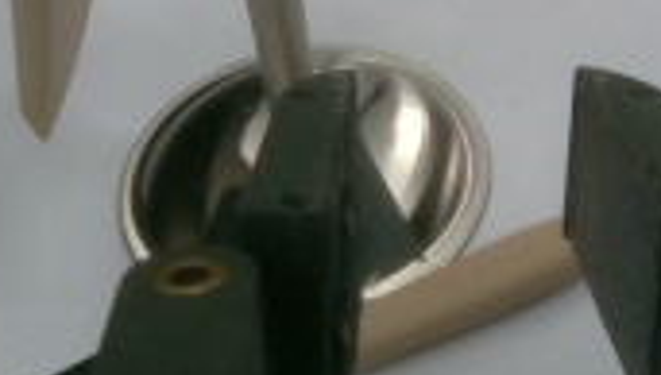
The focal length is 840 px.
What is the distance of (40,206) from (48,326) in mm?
57

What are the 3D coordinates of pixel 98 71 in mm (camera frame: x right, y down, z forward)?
(-106, -54, 391)

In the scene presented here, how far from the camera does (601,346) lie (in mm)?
273

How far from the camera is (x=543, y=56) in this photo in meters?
0.366

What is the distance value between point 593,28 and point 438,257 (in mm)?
149

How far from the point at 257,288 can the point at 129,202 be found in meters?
0.271

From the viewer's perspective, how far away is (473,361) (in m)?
0.275

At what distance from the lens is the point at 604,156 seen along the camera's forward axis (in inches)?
3.61

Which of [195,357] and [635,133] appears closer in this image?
[195,357]

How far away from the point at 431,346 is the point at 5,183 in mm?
187

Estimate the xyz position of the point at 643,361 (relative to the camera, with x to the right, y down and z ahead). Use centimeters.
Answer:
(3.0, 1.7, 8.1)

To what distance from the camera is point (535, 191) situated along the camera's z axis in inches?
12.51

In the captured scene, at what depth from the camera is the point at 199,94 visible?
367 mm

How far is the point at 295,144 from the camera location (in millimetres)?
88

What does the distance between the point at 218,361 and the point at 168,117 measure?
30.7cm

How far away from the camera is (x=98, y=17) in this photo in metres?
0.417

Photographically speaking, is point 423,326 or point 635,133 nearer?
point 635,133

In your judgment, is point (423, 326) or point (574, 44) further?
point (574, 44)

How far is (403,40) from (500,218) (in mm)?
112

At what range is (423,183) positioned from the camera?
319 mm

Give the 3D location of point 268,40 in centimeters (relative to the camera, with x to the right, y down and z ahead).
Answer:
(-2.0, -4.9, 27.7)

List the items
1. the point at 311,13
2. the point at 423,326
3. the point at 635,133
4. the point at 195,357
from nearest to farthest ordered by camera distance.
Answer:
the point at 195,357 < the point at 635,133 < the point at 423,326 < the point at 311,13

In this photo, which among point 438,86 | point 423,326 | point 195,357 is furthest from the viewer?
point 438,86
